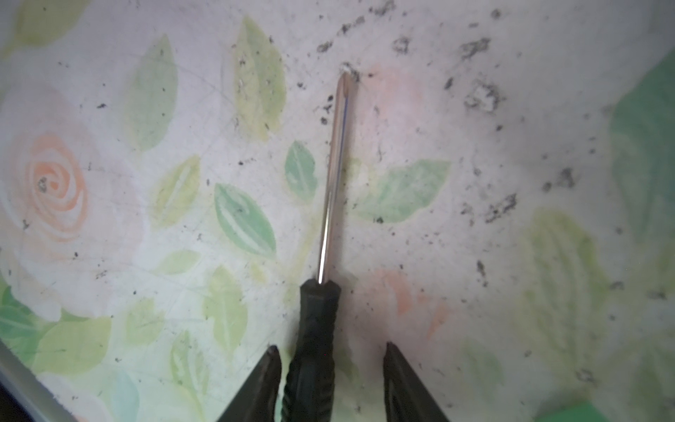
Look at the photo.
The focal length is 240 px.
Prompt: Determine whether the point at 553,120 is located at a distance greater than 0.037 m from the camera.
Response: Yes.

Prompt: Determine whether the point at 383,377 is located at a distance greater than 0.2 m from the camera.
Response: No.

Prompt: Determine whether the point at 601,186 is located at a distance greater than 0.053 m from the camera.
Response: Yes.

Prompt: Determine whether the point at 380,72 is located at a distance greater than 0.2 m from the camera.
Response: No.

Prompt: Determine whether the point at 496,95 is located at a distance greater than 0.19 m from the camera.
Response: No.

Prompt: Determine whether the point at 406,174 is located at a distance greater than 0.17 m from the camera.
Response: No.

